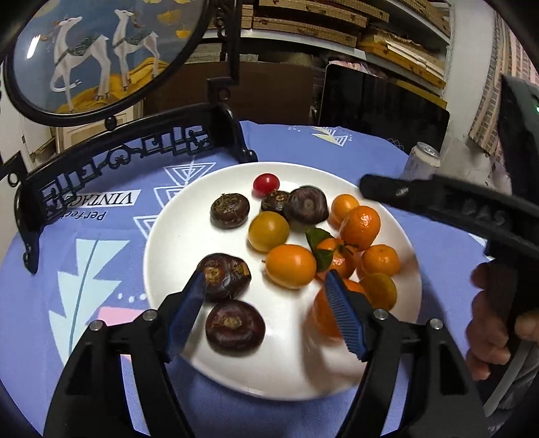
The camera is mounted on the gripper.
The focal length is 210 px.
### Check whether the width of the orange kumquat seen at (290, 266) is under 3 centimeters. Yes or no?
no

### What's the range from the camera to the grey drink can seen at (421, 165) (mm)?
279

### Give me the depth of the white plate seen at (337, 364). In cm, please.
11.7

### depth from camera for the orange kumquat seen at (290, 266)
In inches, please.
6.1

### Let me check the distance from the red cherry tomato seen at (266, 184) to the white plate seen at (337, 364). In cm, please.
19.5

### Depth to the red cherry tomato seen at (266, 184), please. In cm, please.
23.5

